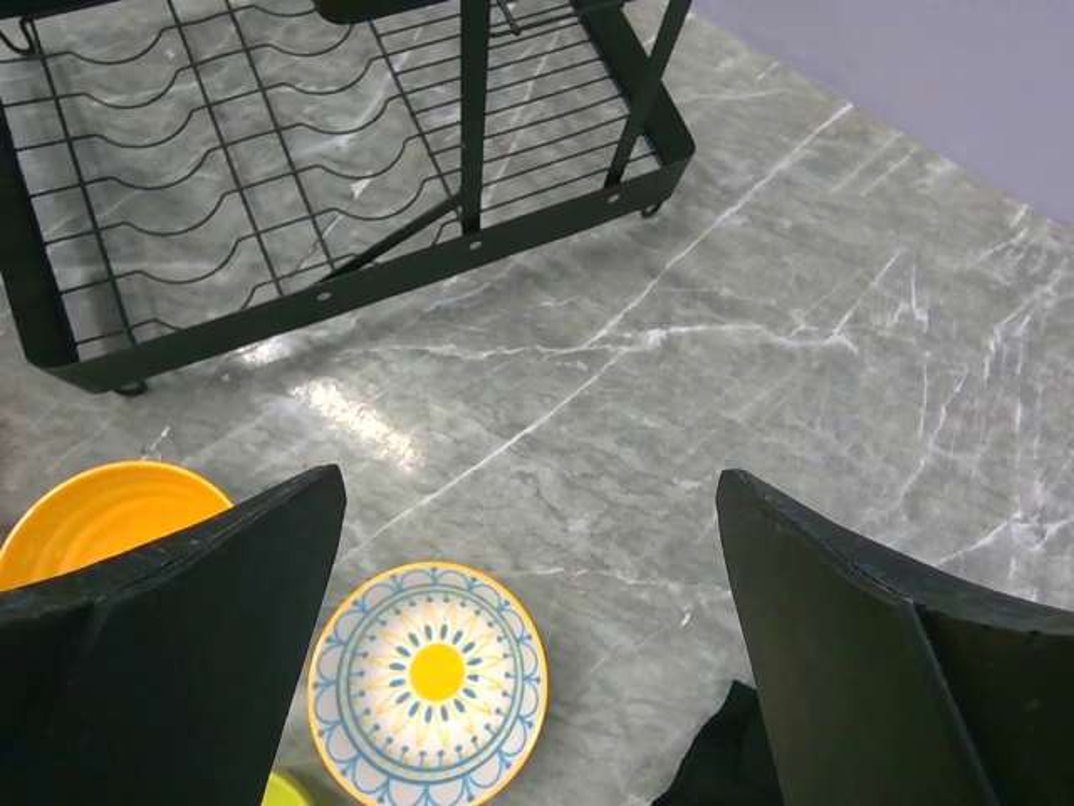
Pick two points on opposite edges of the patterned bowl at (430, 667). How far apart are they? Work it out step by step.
Physical span ≈ 12.1 cm
Edges: (309, 684), (546, 684)
Span in pixels = 546 − 309 = 237 px
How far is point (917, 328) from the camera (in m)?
0.485
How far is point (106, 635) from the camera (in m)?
0.070
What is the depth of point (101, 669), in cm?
6.9
